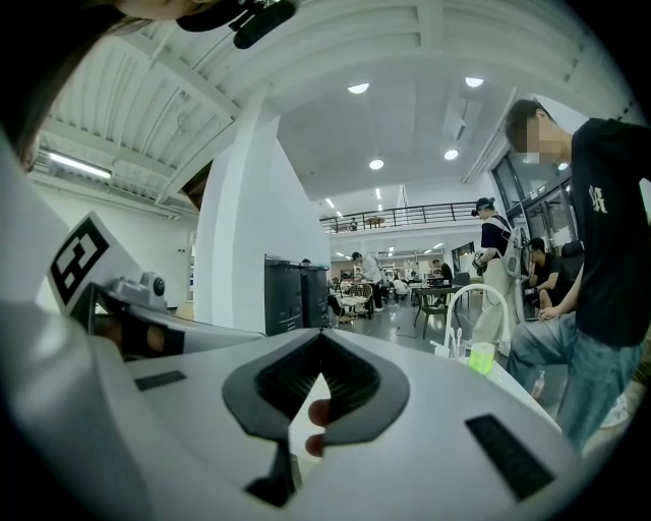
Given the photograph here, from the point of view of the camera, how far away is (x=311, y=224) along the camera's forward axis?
3527 millimetres

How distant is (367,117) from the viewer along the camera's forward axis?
3.67m

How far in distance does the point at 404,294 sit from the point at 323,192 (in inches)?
225.89

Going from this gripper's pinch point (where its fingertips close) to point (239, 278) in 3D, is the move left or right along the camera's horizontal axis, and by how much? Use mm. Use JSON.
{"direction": "left", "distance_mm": 439}

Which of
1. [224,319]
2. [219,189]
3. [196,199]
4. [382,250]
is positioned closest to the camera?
[224,319]

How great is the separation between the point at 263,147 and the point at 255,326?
122.0 centimetres

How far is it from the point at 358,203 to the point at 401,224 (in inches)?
88.23

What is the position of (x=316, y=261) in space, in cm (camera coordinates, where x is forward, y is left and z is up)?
(351.8, 16.3, -11.4)

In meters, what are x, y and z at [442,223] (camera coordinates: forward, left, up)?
(4.932, -4.547, 1.250)

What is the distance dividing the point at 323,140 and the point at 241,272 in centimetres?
574.2

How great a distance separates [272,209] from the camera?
2173 mm

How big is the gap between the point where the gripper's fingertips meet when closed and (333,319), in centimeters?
292.0

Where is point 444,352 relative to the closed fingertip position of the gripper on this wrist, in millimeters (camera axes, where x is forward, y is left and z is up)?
(314, -447, -301)

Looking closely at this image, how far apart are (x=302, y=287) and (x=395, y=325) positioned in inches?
67.30

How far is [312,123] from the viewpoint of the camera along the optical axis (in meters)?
4.04

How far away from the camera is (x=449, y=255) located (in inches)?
210.04

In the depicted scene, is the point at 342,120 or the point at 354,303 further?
the point at 342,120

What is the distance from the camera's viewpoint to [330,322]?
224.1 cm

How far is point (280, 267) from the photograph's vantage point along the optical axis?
1324 mm

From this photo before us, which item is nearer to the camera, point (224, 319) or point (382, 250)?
point (224, 319)

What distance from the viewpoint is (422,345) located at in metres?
1.50

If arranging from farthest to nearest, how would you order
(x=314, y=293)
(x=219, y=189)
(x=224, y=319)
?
(x=314, y=293) > (x=219, y=189) > (x=224, y=319)

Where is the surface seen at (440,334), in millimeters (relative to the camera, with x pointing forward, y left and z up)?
(1664, -1602, -1072)

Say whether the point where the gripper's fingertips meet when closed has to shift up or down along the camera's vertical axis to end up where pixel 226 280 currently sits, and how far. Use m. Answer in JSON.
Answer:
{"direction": "down", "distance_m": 0.074}

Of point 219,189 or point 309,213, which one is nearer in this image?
point 219,189

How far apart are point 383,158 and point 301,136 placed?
3.17 metres

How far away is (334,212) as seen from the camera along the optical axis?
757.9 cm
